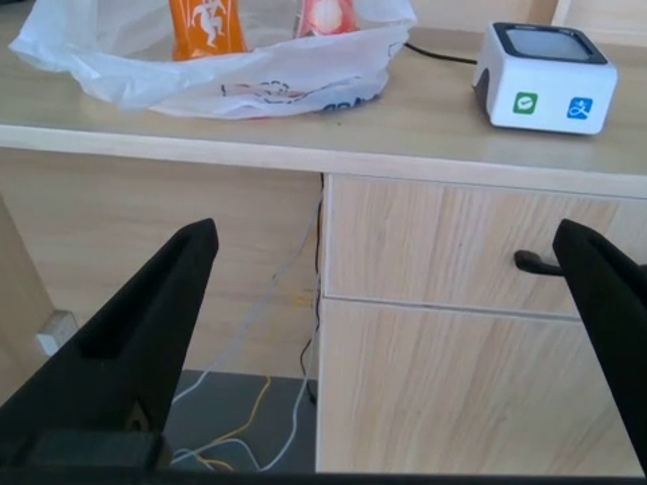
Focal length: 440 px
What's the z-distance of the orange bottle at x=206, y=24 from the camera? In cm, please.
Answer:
38.1
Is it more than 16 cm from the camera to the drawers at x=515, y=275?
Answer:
yes
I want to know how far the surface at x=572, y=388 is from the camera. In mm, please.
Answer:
466
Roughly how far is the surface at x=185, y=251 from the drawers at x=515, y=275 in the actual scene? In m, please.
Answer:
0.334
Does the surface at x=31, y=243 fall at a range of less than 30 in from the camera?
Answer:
no
